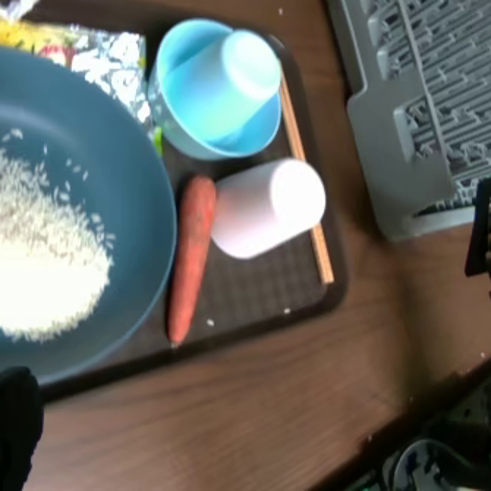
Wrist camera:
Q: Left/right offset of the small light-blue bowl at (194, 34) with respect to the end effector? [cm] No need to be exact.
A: left: 6
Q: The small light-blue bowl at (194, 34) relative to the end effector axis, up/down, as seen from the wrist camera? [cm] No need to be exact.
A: up: 4
